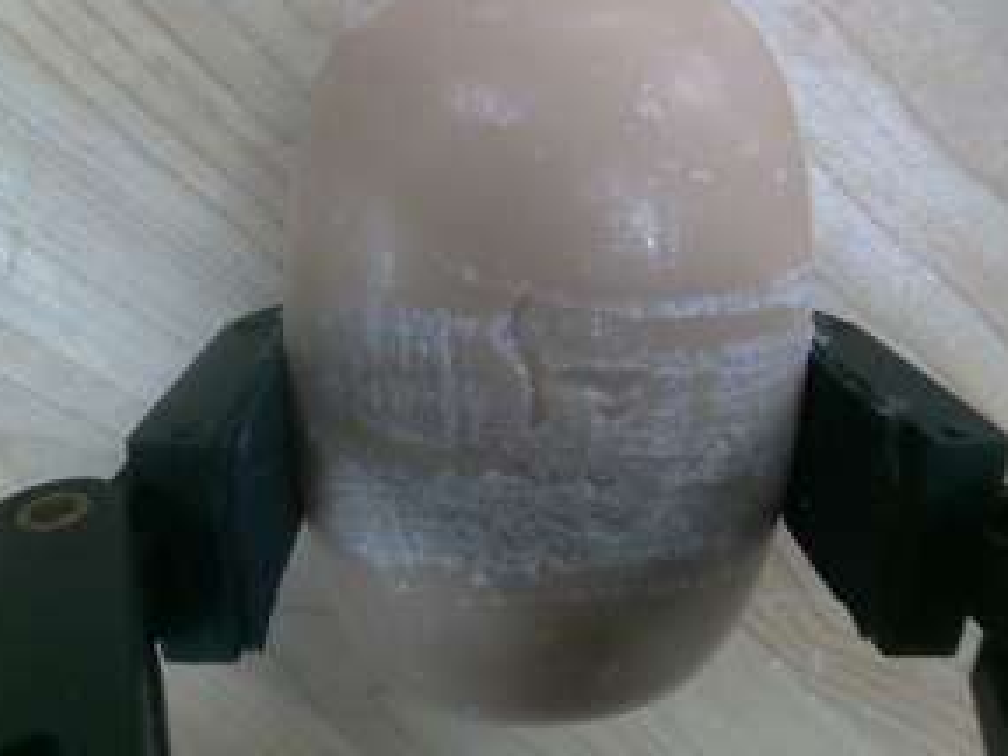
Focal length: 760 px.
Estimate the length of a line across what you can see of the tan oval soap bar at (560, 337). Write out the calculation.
Physical size ≈ 5.2 cm
Endpoints: (285, 337), (810, 337)
Apparent size = 810 - 285 = 525 px
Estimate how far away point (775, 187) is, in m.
0.069
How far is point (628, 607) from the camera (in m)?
0.076
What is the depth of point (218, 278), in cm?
9.8
